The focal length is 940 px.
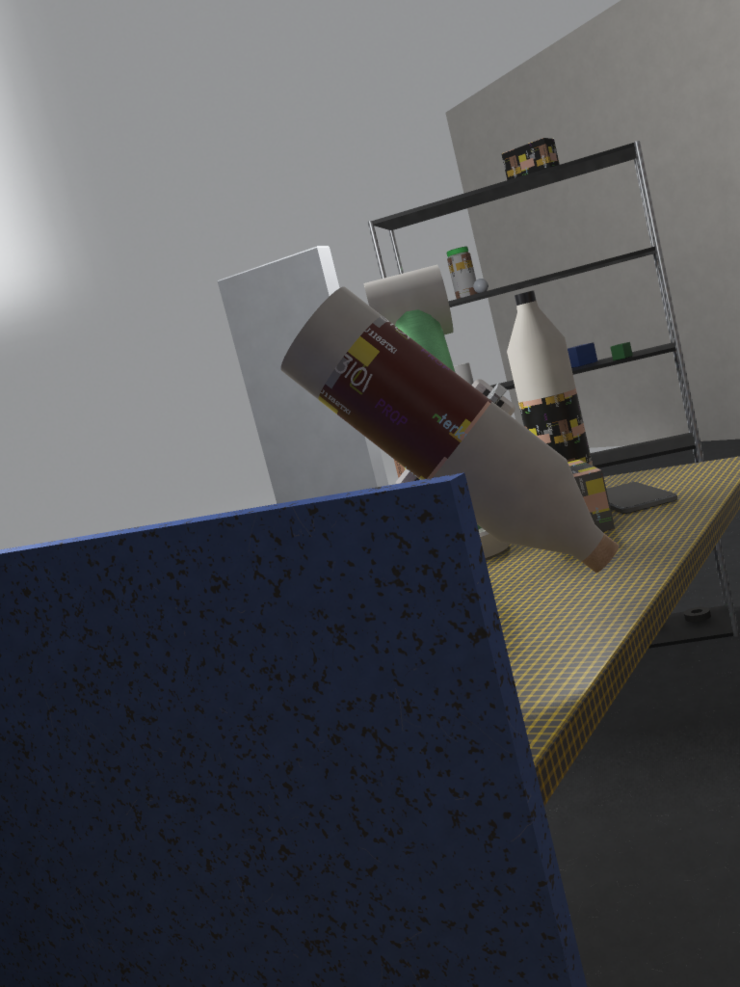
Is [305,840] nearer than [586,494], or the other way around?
[305,840]

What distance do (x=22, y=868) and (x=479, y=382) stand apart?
1.971 feet

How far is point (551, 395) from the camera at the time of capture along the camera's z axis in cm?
138.3

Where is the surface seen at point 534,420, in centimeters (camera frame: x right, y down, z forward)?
(24.5, -10.8, 140.1)

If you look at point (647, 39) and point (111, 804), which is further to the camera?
point (647, 39)

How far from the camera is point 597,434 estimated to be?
6288 millimetres

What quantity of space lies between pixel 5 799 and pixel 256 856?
277 millimetres

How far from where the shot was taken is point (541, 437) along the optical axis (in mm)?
1400

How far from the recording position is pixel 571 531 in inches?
29.87

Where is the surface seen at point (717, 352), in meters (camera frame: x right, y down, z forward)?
(1.950, -0.793, 5.276)

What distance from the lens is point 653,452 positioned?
8.051ft

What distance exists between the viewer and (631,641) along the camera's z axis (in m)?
0.779

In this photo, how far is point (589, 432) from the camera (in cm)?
635.5

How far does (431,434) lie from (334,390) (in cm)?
8.6

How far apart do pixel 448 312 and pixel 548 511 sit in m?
0.433

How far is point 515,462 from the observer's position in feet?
2.435

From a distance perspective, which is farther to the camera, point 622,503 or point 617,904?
point 617,904
